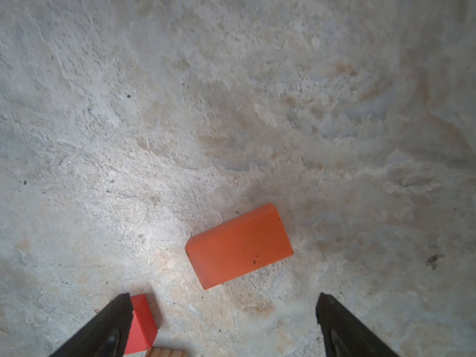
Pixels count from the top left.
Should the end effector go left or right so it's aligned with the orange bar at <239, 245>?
Right.
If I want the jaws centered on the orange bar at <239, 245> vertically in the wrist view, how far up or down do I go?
Up 0.3 inches.
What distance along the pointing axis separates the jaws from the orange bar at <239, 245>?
1.2 inches.
